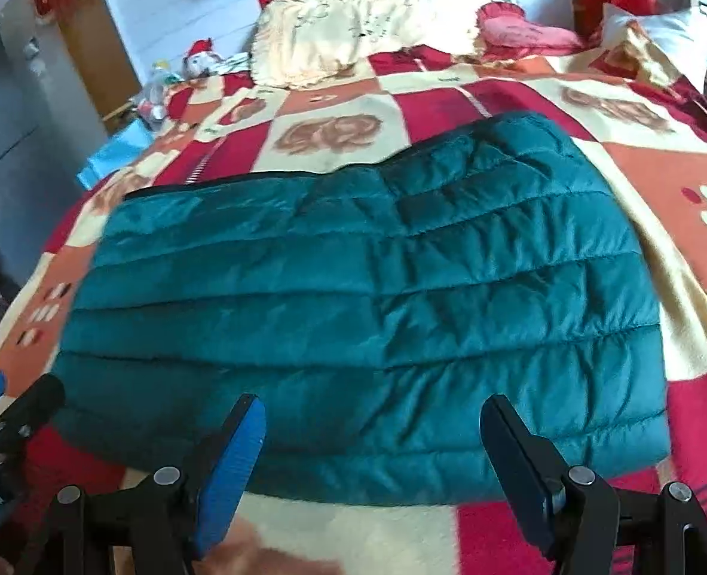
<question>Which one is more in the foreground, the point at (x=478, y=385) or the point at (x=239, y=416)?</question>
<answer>The point at (x=239, y=416).</answer>
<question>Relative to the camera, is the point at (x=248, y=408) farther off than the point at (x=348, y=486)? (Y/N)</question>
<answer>N.</answer>
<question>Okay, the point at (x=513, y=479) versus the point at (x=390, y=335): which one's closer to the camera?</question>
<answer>The point at (x=513, y=479).</answer>
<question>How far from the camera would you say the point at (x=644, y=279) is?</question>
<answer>16.3 centimeters.</answer>
